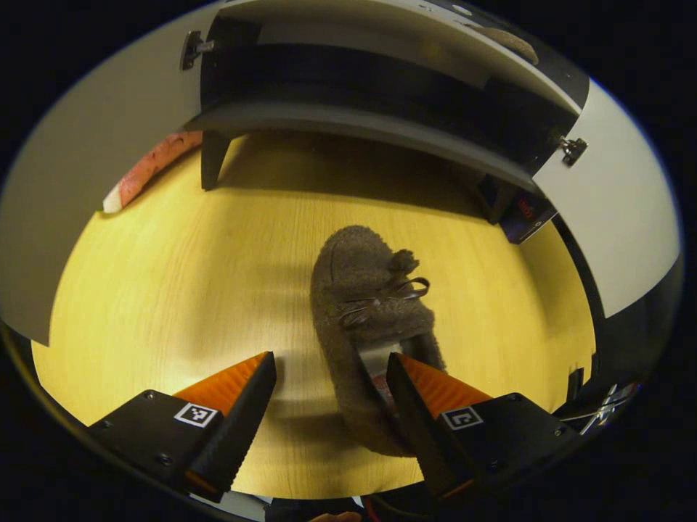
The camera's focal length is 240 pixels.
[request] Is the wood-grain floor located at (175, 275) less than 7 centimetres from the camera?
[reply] No
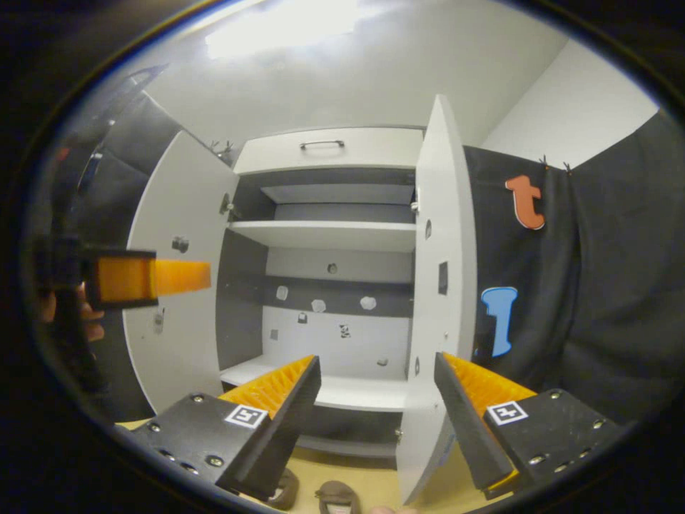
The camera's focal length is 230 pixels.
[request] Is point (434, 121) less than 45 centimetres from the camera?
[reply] Yes
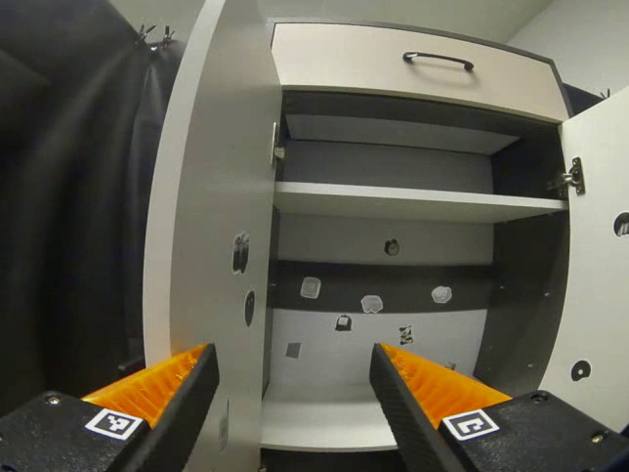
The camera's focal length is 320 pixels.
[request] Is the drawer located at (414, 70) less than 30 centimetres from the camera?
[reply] No
